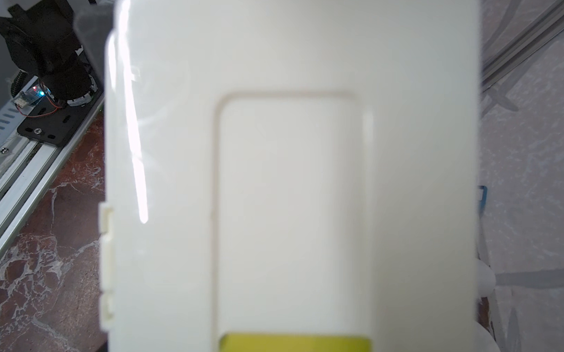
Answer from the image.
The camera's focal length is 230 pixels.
(1) How far is pixel <497, 286> from where the picture was taken? (Unit: cm) Spell it out.
Solution: Forty-five centimetres
(2) What's the depth of pixel <17, 13> in this frame? (Unit: cm) Spell it out.
Solution: Twenty-four centimetres
(3) Camera distance of pixel <42, 99>? (Unit: cm) Spell it out.
Solution: Thirty-five centimetres
(4) please estimate depth for pixel <17, 81>
(Unit: cm) Spell it out.
Solution: Thirty-five centimetres
(5) Camera distance of pixel <40, 119>? (Unit: cm) Spell it out.
Solution: Thirty-three centimetres
(6) When you look at this picture and think about how far things are from the camera, which would you say is nearer, pixel <13, 180> or pixel <504, 163>?
Solution: Pixel <13, 180>
(7) Compute the norm of the vector from pixel <40, 119> to pixel <42, 99>. (Unit: cm) Spell it out.
Solution: Four centimetres
